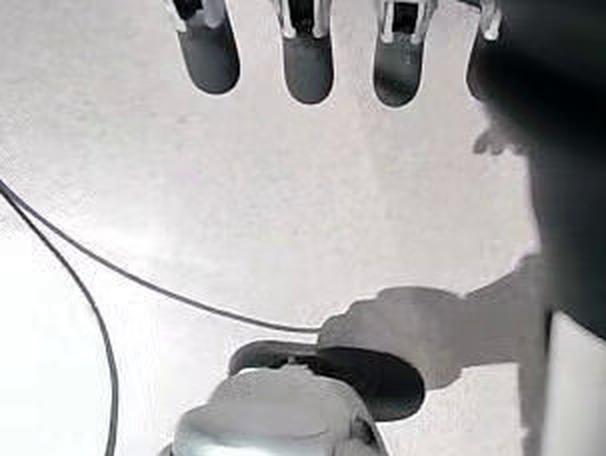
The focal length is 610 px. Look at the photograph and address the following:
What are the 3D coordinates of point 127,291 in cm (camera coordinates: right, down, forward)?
(-17.7, 6.4, 62.9)

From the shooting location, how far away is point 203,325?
622mm

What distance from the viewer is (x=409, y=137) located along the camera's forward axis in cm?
65.4

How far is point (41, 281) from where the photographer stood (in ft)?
2.067

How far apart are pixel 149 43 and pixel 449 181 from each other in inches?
13.53

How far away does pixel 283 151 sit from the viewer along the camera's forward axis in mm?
648

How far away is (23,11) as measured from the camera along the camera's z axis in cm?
66.3

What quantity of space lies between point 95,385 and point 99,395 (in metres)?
0.011

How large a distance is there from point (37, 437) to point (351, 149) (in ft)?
1.400

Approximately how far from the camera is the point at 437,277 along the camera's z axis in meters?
0.636

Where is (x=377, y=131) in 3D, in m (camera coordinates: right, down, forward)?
(0.079, -0.104, 0.655)

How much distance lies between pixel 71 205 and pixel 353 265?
0.292 metres

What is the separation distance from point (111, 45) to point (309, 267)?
0.305 meters

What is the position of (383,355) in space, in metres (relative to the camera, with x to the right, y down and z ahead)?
(0.081, 0.129, 0.614)

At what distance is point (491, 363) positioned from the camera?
24.66 inches

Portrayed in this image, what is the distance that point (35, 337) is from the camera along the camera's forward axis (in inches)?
24.60

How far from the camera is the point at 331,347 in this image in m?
0.621

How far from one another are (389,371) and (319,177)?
213 mm
